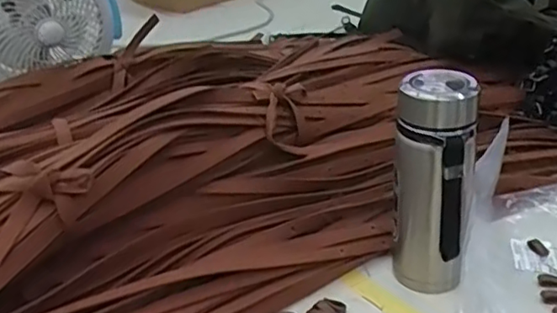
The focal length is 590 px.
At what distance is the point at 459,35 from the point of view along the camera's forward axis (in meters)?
0.85

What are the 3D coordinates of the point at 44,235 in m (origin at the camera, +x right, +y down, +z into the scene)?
(-0.201, 0.068, 0.511)

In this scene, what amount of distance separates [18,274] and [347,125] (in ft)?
1.30

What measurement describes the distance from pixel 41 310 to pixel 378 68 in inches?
20.26

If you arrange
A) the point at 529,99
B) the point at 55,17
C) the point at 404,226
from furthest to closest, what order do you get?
the point at 55,17 > the point at 529,99 > the point at 404,226

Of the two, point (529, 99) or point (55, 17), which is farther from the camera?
point (55, 17)

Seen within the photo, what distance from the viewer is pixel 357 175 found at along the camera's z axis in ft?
2.19

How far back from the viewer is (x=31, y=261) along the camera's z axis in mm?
504

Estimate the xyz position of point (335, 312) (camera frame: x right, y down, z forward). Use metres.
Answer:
(0.052, 0.142, 0.541)

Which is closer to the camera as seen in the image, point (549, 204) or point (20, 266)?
point (20, 266)

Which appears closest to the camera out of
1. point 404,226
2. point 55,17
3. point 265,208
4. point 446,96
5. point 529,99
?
point 446,96

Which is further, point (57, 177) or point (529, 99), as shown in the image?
point (529, 99)

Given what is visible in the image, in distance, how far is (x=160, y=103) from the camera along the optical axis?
1.983 feet

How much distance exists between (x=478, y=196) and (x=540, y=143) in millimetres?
179

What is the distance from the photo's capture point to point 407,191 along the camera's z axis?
540 millimetres

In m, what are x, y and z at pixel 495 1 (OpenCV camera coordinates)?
(0.294, -0.211, 0.809)

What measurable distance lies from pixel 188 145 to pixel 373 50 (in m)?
0.35

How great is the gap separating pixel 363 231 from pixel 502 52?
39.1 centimetres

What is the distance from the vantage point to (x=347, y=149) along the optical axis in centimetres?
68.7

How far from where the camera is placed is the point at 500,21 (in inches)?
32.02

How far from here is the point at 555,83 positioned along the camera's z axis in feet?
2.58

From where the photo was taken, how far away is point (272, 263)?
571 mm

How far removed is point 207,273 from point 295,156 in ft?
0.58
